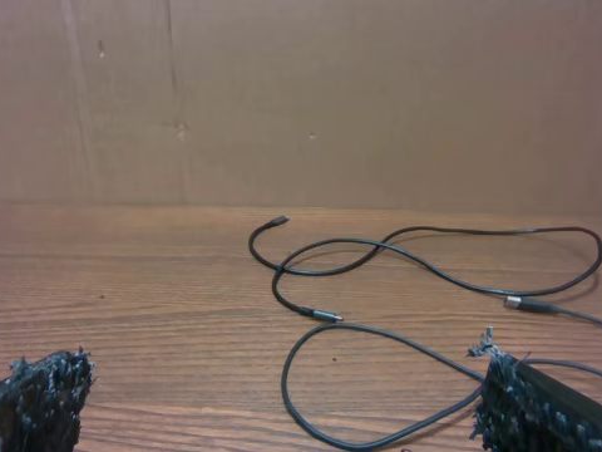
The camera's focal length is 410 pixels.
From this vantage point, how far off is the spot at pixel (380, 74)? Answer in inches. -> 22.0 in
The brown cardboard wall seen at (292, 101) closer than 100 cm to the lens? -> yes
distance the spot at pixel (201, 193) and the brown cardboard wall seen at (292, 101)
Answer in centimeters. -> 20.1 cm
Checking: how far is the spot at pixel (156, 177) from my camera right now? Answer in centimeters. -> 62.2 cm
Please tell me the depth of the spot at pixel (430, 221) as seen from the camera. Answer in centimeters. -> 59.9 cm
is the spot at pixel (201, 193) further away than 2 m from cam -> no
